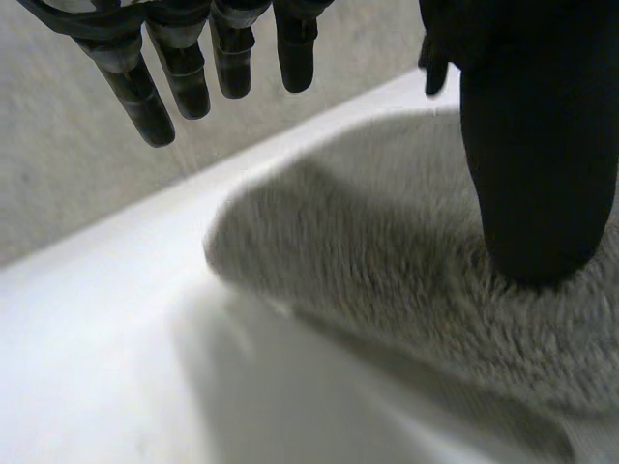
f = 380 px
sensor-to-spot at <321, 58> distance ... 72 centimeters
range delta the spot at <240, 104> minus the spot at <24, 320> ... 24 centimeters
the tabletop near <97, 338> depth value ... 38 centimeters
extra depth of the spot at <182, 184> over the spot at <180, 221> ... 10 centimeters
Euclidean distance the spot at <321, 58> to the tabletop near <97, 338> ... 60 centimeters
viewer distance to the spot at <104, 393> ... 33 centimeters
